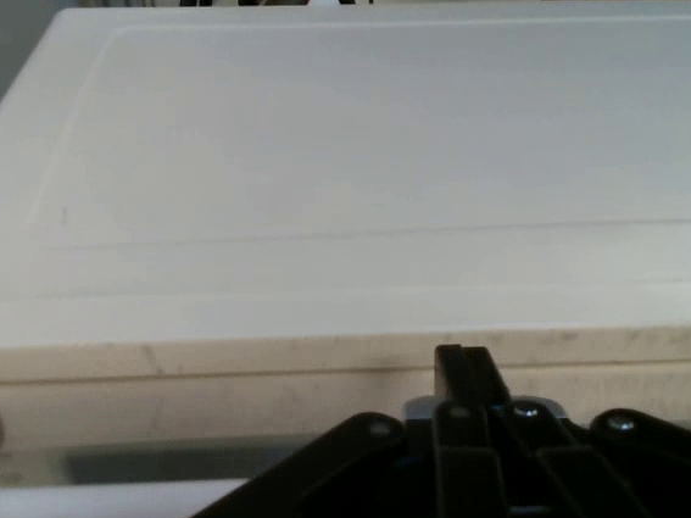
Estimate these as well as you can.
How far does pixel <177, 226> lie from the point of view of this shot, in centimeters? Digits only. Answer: 30.0
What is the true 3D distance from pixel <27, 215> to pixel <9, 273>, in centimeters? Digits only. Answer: 3.8
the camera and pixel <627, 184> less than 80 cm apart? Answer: Yes
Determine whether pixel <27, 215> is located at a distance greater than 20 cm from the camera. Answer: Yes
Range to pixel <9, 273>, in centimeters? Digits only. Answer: 27.4
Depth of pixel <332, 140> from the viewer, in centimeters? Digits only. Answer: 35.8
